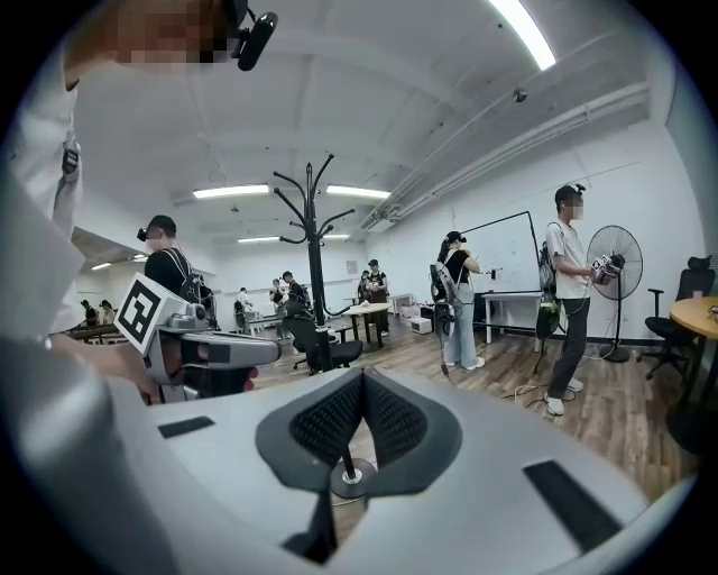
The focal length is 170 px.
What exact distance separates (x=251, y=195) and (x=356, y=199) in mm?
2464

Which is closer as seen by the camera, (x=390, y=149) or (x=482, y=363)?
(x=482, y=363)

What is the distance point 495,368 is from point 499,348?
1.993 feet

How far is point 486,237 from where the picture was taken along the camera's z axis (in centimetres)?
189.2

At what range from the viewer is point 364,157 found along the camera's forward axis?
283.8 cm

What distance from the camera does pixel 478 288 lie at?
2.079 m

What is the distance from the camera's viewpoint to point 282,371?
229.8 centimetres

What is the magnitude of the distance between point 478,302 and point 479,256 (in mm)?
1001

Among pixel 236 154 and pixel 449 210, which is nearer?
pixel 236 154

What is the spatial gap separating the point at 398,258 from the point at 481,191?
2861mm

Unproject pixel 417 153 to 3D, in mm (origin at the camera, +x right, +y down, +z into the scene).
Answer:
(1048, -2654, 2793)

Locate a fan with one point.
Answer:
(616, 264)

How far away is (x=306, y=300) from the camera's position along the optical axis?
3.569 m

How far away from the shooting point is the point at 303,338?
1.739m

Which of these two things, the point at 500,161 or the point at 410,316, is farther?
the point at 410,316

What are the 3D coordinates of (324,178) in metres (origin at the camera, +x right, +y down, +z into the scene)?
(-0.859, -2.340, 3.243)

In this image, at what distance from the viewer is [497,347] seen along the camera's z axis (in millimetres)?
2025

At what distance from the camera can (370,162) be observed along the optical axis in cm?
298.4
